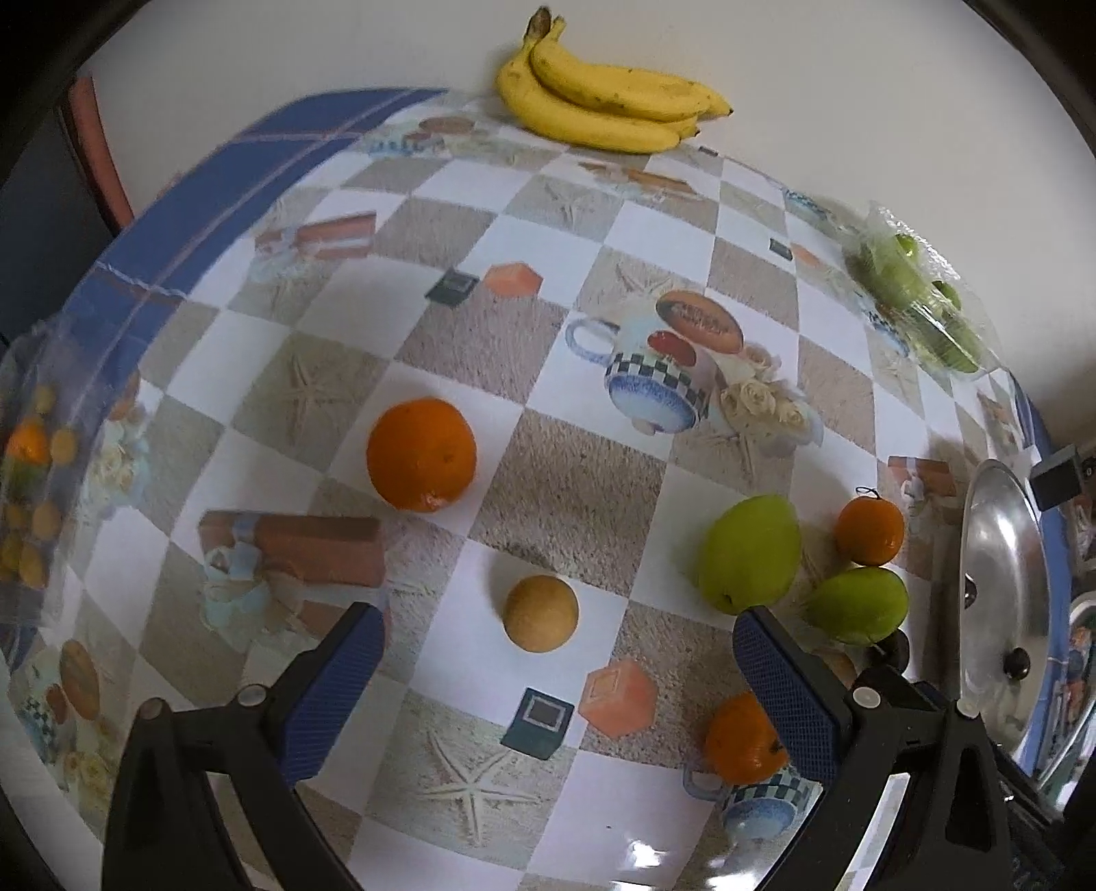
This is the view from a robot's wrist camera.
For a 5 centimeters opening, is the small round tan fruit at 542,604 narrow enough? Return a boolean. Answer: true
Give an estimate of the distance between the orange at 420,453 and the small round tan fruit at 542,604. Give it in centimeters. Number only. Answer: 6.2
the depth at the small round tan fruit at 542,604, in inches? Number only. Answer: 5.2
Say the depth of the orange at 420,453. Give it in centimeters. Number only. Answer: 13.0
